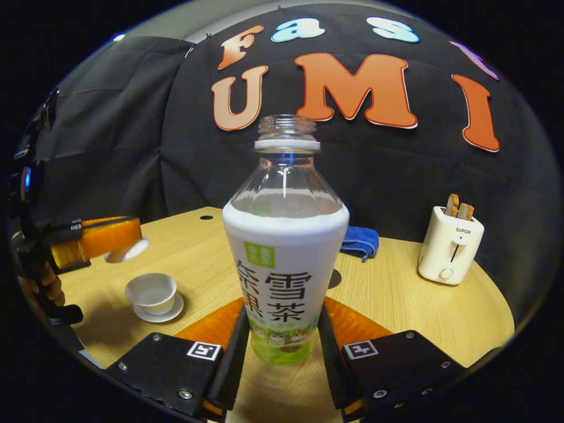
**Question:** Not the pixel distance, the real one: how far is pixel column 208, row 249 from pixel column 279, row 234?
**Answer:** 45.7 cm

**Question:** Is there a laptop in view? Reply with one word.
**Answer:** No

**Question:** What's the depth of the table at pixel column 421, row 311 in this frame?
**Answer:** 21.2 cm

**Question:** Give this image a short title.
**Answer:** Gripper holding an uncapped drink bottle

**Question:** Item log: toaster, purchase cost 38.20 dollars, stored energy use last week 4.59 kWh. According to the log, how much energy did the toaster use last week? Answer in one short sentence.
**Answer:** The toaster used 4.59 kWh last week.

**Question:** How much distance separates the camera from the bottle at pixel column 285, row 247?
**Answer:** 7.0 cm

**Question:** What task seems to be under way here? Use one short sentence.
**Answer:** You seem to be holding an open drink bottle, perhaps to pour from it into a cup.

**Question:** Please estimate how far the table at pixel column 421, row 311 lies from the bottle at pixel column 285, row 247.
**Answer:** 33.1 cm

